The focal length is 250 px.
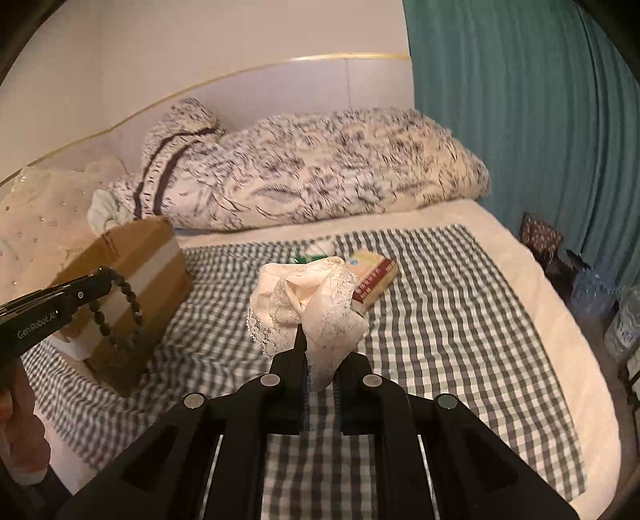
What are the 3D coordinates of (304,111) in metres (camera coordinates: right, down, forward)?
(-0.080, -0.810, 1.086)

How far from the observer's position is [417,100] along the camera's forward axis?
982mm

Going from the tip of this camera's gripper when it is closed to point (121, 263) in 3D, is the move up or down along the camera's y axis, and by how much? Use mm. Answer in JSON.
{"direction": "up", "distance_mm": 43}

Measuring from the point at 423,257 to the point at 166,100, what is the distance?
165.0 cm

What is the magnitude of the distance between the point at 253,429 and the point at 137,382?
1.139ft

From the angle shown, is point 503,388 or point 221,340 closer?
point 503,388

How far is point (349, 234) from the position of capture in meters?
0.52

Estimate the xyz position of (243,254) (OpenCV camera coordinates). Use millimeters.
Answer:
(-168, -32, 525)

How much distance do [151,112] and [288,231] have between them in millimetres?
1459

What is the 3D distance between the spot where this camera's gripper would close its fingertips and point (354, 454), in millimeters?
155

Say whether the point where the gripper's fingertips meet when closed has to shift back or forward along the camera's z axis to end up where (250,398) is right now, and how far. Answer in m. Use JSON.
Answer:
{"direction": "back", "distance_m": 0.063}

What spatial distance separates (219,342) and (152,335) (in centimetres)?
11.7

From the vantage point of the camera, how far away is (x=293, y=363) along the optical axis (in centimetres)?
8.7

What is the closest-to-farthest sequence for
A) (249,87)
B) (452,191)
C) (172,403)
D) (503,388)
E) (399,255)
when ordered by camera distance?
(503,388), (172,403), (399,255), (452,191), (249,87)

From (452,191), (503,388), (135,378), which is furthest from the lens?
(452,191)

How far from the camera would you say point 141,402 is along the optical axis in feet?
0.76

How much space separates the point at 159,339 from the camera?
0.33 m

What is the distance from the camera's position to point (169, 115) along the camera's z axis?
2.591 ft

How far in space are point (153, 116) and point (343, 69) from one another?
1.21m

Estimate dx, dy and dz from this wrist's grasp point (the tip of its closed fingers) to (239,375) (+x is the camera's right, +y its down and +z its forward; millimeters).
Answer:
(-99, 95, 144)

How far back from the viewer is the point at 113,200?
65.3 cm

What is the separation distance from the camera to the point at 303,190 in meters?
0.57

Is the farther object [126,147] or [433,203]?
[126,147]

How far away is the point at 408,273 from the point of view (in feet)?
1.30

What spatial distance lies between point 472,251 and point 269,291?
1.387 feet

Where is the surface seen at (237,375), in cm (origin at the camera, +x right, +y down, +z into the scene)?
(-10.2, 13.3, 27.4)

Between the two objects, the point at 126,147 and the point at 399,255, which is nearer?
the point at 399,255
